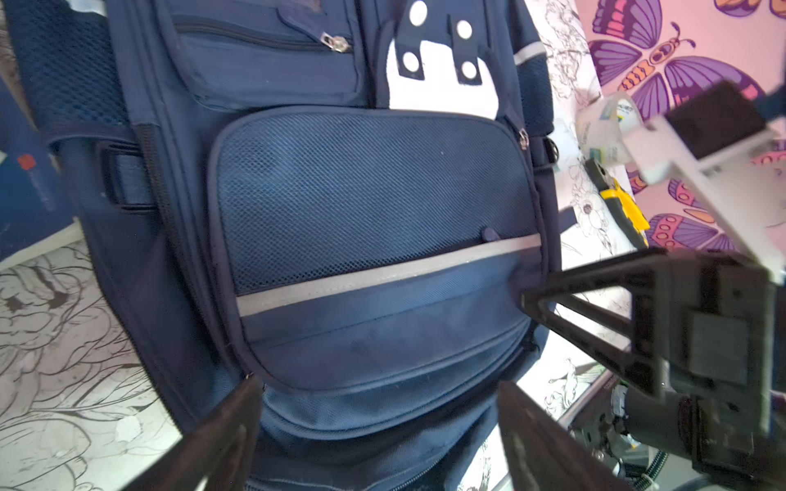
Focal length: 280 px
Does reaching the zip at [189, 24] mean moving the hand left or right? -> left
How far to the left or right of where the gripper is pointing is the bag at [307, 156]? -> 39 mm left
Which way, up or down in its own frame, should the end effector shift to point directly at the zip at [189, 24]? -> up
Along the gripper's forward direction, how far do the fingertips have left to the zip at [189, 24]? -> approximately 117 mm
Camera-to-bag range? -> approximately 160 mm
